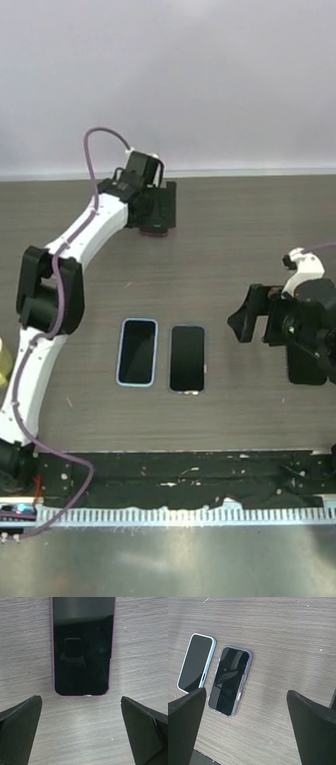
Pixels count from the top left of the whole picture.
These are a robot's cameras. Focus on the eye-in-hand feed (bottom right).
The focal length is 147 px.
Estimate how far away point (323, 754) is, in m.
0.079
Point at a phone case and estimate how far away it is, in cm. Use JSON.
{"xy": [247, 668], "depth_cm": 31.0}
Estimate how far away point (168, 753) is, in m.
0.082
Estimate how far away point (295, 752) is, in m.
0.270
